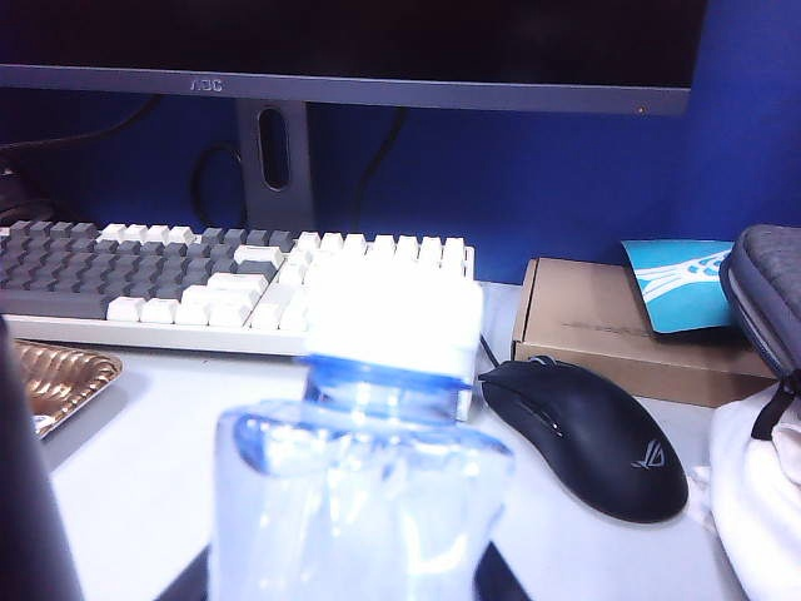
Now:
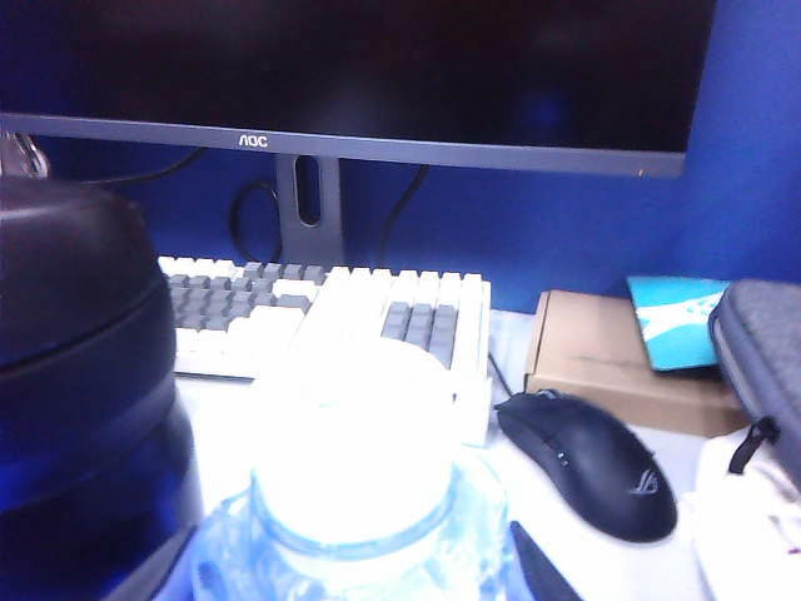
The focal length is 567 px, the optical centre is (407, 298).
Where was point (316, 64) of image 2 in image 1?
out of view
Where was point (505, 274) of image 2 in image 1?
[489, 242]
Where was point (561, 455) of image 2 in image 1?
[555, 426]
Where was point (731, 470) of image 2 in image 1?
[754, 435]
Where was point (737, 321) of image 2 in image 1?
[755, 267]
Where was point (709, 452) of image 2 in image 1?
[722, 420]
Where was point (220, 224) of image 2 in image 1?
[182, 192]
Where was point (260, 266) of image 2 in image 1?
[221, 231]
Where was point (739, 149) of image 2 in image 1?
[742, 97]
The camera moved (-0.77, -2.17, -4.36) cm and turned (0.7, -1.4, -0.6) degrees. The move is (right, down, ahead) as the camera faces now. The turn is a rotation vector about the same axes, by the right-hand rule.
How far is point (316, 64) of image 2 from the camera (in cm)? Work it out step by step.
Same point in image 1: out of view, so can't triangulate
Depth ≈ 40.5 cm
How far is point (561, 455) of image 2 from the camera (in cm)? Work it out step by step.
Same point in image 1: (555, 426)
Lens distortion: small
Corrected for the turn = (555, 426) rotated by (-0.7, 1.4, 0.6) degrees = (569, 436)
Shift in y = 436 − 455 = -19 px
Pixels from centre = 436 − 298 = 138 px
Depth = (focal length × move down − pixels from centre × move ahead) ÷ shift = (567 × (-2.17) − 138 × (-4.36)) ÷ (-19) = (-1230.39 − (-601.68)) ÷ (-19) = -628.71 ÷ (-19) = 33.1 cm
